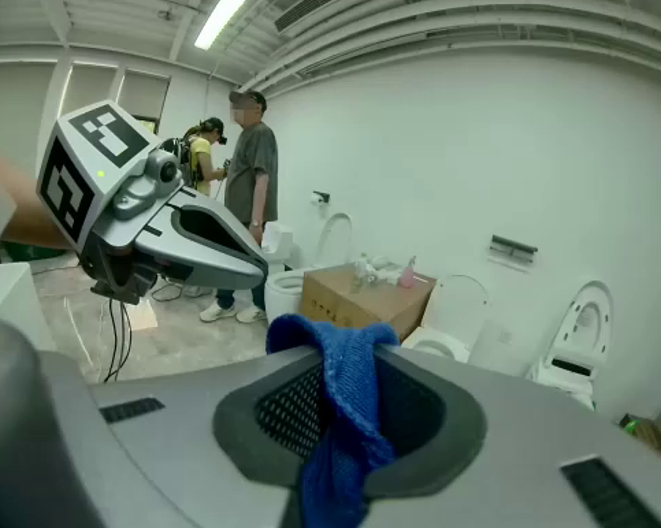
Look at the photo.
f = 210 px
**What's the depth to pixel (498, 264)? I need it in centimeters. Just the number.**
113.4

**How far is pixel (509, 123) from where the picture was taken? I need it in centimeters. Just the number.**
90.4

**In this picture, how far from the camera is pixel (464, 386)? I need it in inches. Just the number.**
2.3

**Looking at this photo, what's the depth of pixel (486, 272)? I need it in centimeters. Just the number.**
120.0

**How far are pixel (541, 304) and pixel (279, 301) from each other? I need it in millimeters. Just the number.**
1779

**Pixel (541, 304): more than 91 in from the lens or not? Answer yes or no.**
No.

